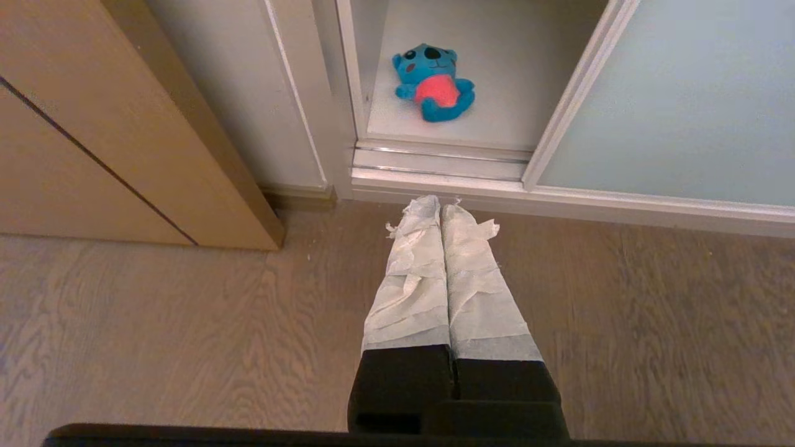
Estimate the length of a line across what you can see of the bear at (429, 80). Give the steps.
Real size ≈ 16.2 cm
Edges: (411, 49), (452, 119)
Apparent size = √((452 - 411)² + (119 - 49)²) = 81 px
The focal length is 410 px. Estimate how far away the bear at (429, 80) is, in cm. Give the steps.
Distance from the camera = focal length · real size / apparent size = 410 · 16.2 / 81 = 82.0 cm
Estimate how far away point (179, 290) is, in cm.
75.0
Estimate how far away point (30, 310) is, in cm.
73.6
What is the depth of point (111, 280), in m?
0.759
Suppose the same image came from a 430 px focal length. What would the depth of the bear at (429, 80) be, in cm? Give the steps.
Distance from the camera = focal length · real size / apparent size = 430 · 16.2 / 81 = 86.0 cm
